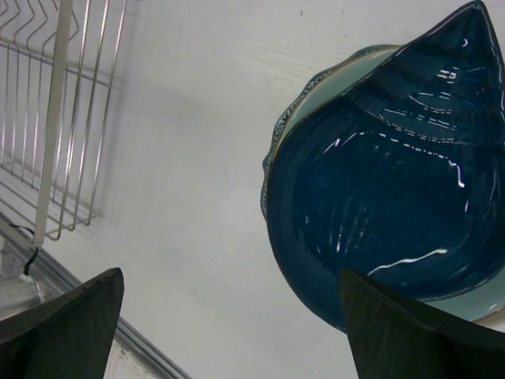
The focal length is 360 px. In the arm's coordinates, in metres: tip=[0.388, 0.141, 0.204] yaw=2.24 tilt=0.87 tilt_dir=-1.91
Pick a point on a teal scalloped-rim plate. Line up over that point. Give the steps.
Teal scalloped-rim plate: at (287, 114)
Spot straight below the gripper: (328, 230)
Offset right in the picture ~ -0.045 m
Offset up in the picture ~ 0.089 m
Picture right, in the arm's axes = (cos(yaw), sin(yaw)) = (cos(2.24), sin(2.24)) = (-0.620, 0.784)
Picture up, in the arm's axes = (-sin(yaw), cos(yaw)) = (-0.784, -0.620)
Move = offset right * picture right + offset up * picture up = -0.045 * (-0.620, 0.784) + 0.089 * (-0.784, -0.620) = (-0.042, -0.090) m
Target = tip + move = (0.388, 0.141) + (-0.042, -0.090) = (0.346, 0.051) m
Distance to move = sqrt((-0.042)**2 + (-0.090)**2) = 0.099 m
Lined up already (within 0.02 m)? 0.099 >= 0.02, so no
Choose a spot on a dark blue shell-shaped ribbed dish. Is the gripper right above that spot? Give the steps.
Dark blue shell-shaped ribbed dish: at (392, 181)
Spot straight below the gripper: (328, 230)
Offset right in the picture ~ 0.042 m
Offset up in the picture ~ 0.036 m
Picture right, in the arm's axes = (cos(yaw), sin(yaw)) = (cos(2.24), sin(2.24)) = (-0.620, 0.784)
Picture up, in the arm's axes = (-sin(yaw), cos(yaw)) = (-0.784, -0.620)
Move = offset right * picture right + offset up * picture up = 0.042 * (-0.620, 0.784) + 0.036 * (-0.784, -0.620) = (-0.054, 0.011) m
Target = tip + move = (0.388, 0.141) + (-0.054, 0.011) = (0.334, 0.152) m
Distance to move = sqrt((-0.054)**2 + 0.011**2) = 0.055 m
Lined up (within 0.02 m)? 0.055 >= 0.02, so no
